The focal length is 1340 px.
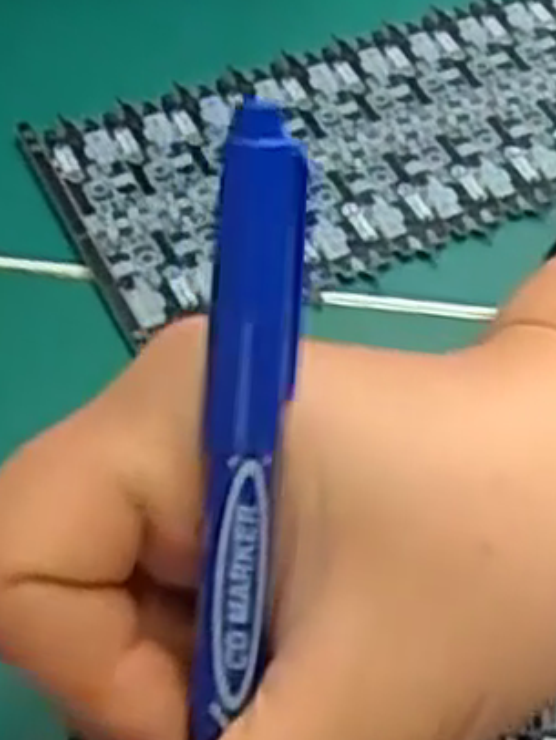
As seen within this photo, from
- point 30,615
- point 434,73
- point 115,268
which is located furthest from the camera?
point 434,73

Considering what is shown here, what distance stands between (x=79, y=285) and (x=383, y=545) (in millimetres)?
143

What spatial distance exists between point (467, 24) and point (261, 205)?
0.692 ft

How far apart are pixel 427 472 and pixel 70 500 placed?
0.05 meters

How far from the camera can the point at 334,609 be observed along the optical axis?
189 millimetres

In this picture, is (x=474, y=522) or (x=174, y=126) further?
(x=174, y=126)

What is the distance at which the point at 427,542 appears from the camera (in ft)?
0.63

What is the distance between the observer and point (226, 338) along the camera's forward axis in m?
0.18

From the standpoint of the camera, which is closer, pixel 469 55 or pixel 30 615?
pixel 30 615

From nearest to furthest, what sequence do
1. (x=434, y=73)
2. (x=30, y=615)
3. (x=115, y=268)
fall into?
(x=30, y=615) → (x=115, y=268) → (x=434, y=73)

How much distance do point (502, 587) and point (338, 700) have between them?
0.03 meters

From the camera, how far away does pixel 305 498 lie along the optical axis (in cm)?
19.2

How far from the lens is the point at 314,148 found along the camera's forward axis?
0.34 m

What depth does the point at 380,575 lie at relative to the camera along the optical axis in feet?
0.62

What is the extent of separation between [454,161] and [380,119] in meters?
0.02

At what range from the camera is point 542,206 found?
12.97 inches

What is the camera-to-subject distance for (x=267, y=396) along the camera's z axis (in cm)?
18.3

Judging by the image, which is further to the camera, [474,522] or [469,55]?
[469,55]

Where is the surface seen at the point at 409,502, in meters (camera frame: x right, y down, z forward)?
(0.019, 0.019, 0.193)

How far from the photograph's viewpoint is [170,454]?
190mm

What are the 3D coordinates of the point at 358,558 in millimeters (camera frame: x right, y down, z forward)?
(11, 27, 190)

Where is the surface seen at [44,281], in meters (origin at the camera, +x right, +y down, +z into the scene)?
(-0.054, -0.021, 0.313)
